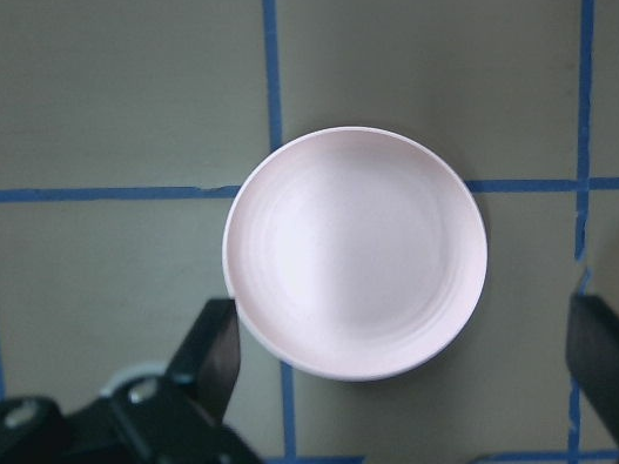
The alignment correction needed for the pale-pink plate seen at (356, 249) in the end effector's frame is 0.9 in left and 2.8 in down.
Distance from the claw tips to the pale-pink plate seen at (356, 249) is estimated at 10.9 in.
